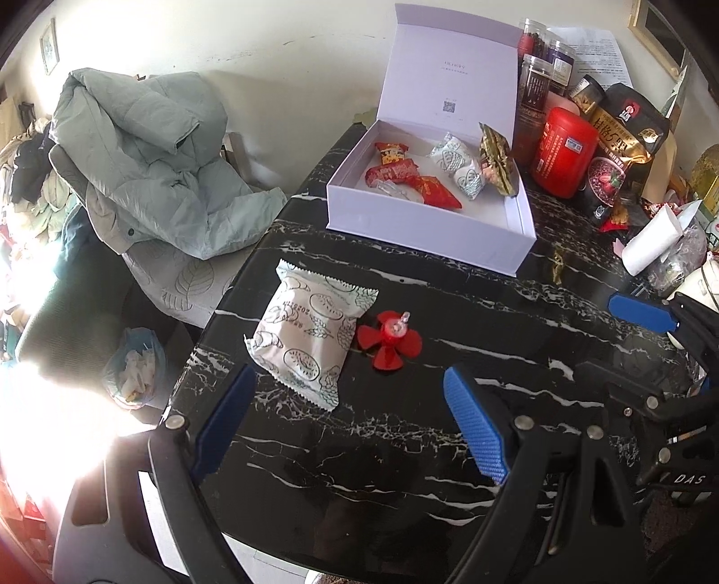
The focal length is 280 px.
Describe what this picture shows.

A gripper with blue pads reaches over a dark table holding a wrapped packet, a red fan-like item, an open box of snacks and a cluster of jars and bags, with a chair draped in a puffy pale garment or cover behind.

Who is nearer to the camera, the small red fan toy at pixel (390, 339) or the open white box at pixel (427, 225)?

small red fan toy

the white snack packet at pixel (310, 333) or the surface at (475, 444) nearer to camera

surface at (475, 444)

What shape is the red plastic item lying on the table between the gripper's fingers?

It is shaped like a small propeller, with rounded blades around a centre.

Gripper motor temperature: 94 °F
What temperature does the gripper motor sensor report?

The gripper motor sensor reports 94 °F.

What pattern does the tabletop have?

It has a marble-like pattern of white veins on black.

